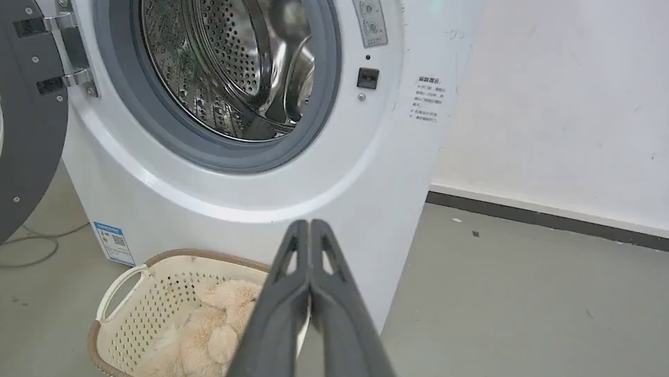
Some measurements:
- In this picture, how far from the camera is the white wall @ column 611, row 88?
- roughly 80.4 centimeters
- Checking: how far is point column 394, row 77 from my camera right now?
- roughly 39.4 centimeters
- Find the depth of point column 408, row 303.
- roughly 74.6 centimeters
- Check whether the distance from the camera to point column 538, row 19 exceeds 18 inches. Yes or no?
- yes
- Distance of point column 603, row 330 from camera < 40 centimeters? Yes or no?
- no
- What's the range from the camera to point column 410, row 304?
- roughly 74.6 centimeters
